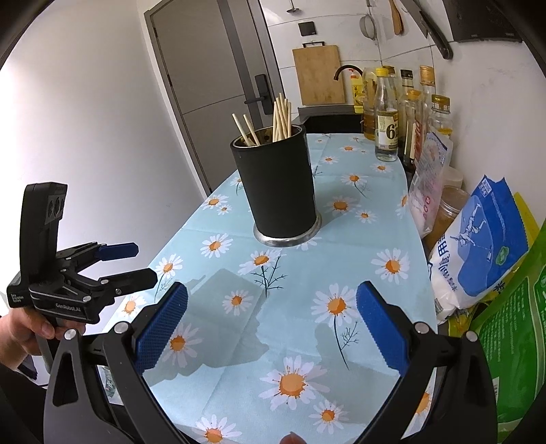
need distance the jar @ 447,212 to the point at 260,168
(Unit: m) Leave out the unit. 0.249
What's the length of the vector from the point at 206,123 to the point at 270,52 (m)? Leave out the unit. 0.726
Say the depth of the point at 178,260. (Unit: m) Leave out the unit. 0.357
